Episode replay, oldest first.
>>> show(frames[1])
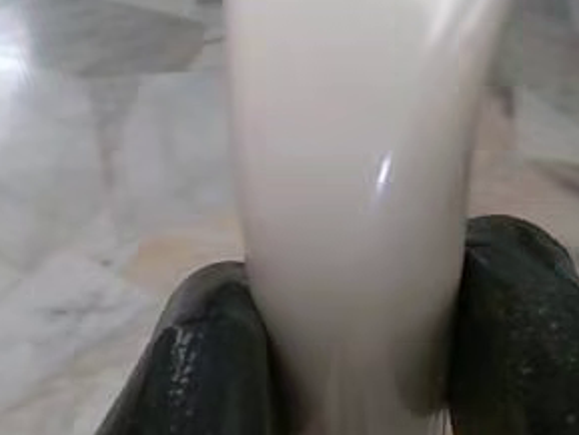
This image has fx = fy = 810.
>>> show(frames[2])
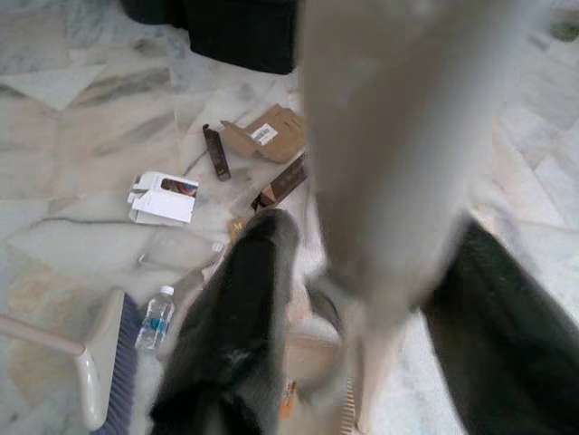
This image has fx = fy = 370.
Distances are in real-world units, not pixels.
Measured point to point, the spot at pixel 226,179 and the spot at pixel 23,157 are 50.1 cm apart.
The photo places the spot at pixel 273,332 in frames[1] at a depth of 7.9 cm.
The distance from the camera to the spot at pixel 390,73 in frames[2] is 7.7 cm.
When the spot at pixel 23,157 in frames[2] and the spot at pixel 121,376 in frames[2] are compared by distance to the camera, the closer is the spot at pixel 121,376 in frames[2].
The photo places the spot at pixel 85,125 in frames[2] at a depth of 94.7 cm.
